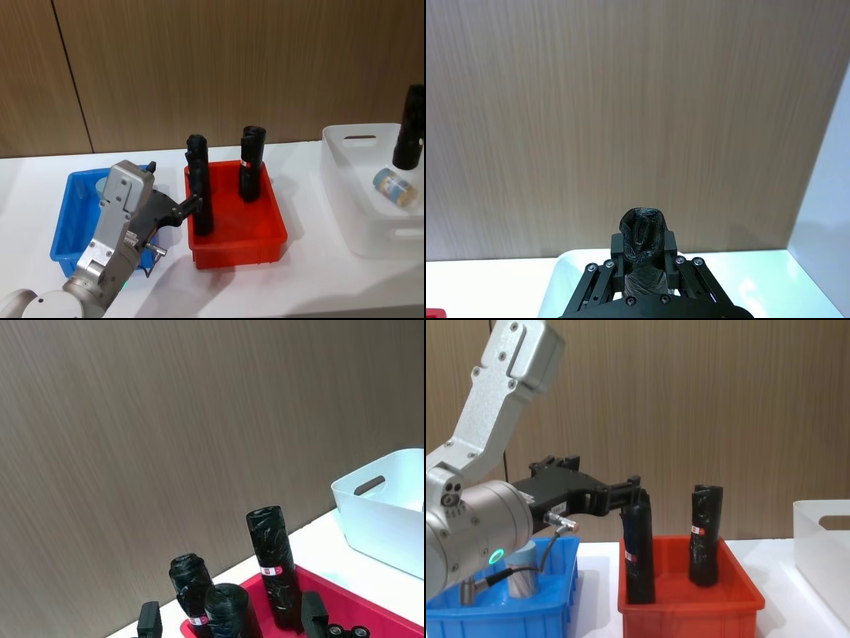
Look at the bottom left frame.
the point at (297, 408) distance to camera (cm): 65.9
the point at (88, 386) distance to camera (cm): 49.6
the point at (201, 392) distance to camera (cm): 57.1
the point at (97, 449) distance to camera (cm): 51.3
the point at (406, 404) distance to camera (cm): 78.9
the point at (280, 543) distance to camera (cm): 42.4
